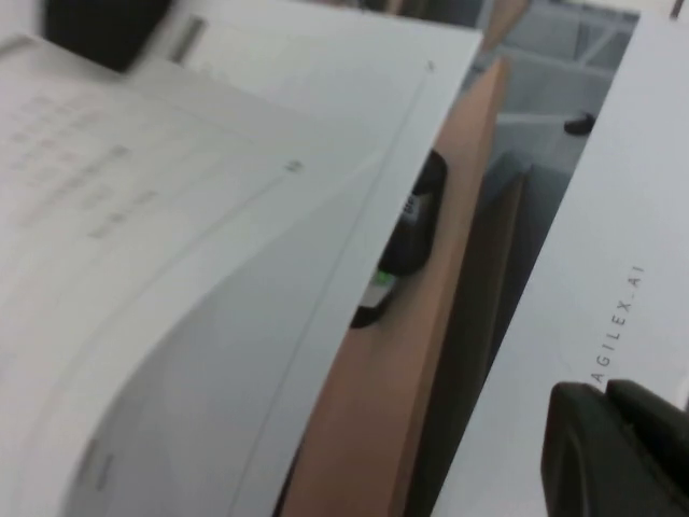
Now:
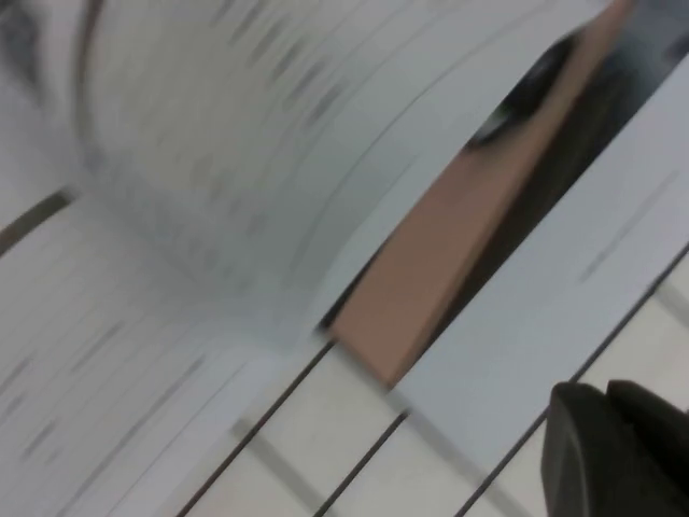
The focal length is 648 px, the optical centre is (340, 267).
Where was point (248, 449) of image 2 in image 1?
out of view
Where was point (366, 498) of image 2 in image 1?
out of view
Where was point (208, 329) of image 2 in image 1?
out of view
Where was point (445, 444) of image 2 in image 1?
out of view
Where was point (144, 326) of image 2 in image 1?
out of view
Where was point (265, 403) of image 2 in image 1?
out of view
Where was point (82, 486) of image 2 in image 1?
out of view
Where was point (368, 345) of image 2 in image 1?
out of view
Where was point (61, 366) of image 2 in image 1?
out of view
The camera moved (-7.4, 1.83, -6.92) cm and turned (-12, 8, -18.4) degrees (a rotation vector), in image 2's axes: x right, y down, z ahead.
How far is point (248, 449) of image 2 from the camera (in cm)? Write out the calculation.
Same point in image 1: out of view, so can't triangulate
Depth ≈ 26.6 cm
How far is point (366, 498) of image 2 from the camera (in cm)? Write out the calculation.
Same point in image 1: out of view, so can't triangulate
Depth ≈ 26.0 cm
